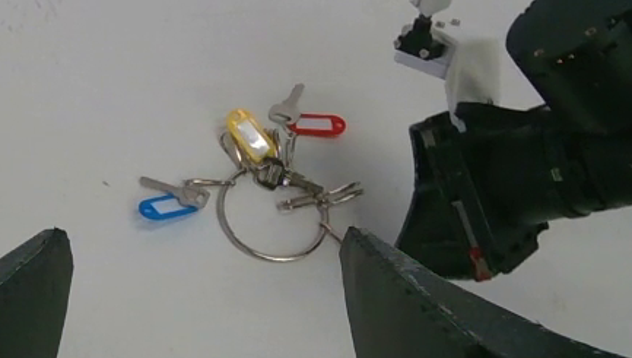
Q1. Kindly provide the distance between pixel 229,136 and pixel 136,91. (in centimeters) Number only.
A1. 8.9

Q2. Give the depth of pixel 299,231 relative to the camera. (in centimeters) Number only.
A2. 47.5

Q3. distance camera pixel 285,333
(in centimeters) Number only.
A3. 42.6

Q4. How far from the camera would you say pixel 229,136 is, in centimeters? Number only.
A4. 50.6

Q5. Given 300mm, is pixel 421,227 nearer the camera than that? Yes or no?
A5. No

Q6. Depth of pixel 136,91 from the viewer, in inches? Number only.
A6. 20.1

